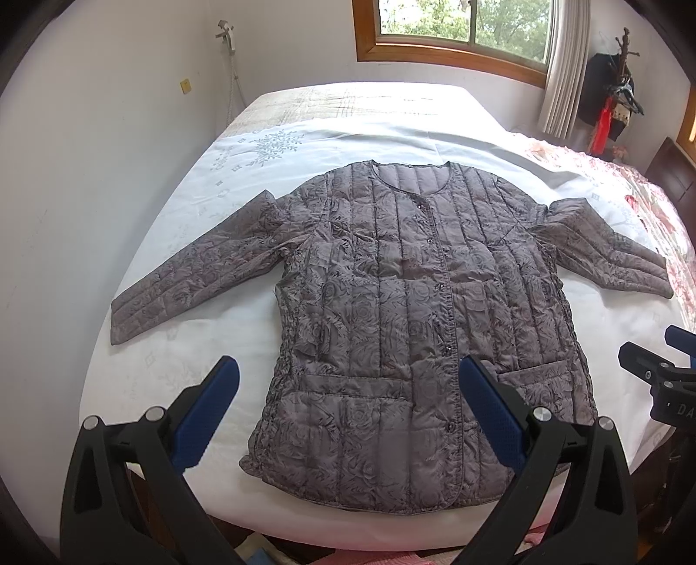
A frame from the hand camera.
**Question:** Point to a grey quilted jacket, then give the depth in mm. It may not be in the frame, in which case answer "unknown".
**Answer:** (x=409, y=321), 313 mm

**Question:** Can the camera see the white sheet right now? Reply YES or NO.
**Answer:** YES

